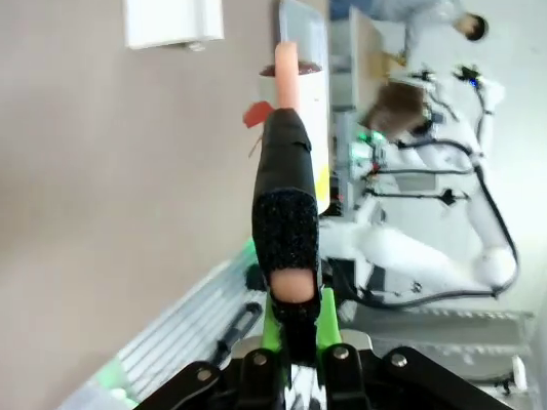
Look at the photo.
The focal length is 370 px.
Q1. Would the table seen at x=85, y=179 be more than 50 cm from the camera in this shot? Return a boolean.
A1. False

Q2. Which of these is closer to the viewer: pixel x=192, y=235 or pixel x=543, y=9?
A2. Pixel x=192, y=235

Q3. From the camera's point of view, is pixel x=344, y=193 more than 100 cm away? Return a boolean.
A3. True

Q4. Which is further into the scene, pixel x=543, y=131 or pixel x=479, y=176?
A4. Pixel x=543, y=131

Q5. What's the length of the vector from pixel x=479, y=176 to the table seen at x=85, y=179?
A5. 104.1 cm

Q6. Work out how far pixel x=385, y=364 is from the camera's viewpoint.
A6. 9.8 cm

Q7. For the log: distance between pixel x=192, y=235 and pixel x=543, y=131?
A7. 396.4 cm

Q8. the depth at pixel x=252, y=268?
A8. 102.7 cm

